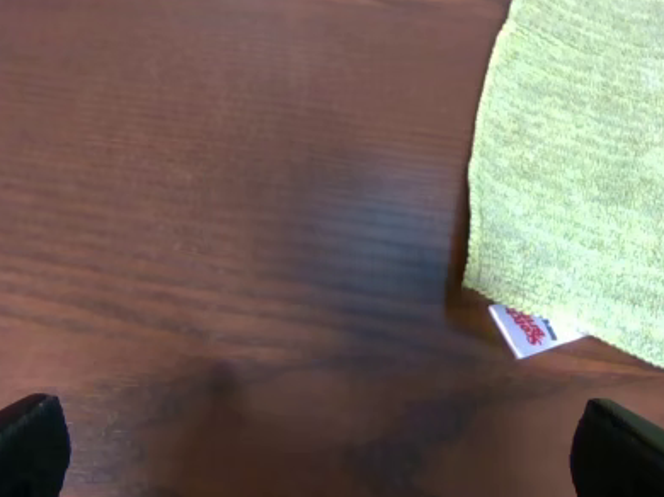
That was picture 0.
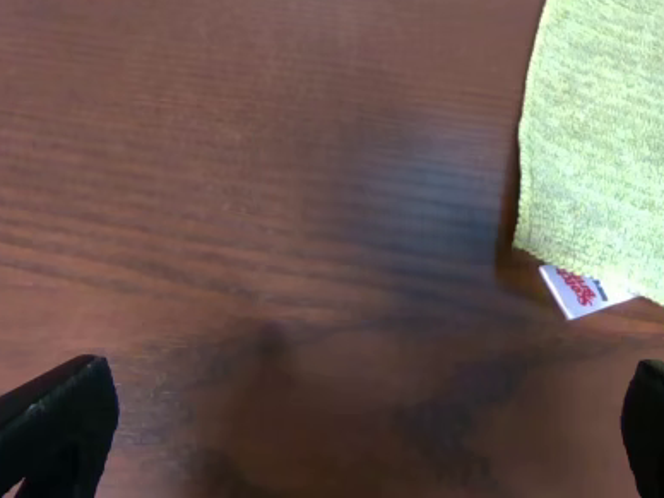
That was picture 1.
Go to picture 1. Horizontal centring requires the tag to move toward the left.
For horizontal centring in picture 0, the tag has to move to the left.
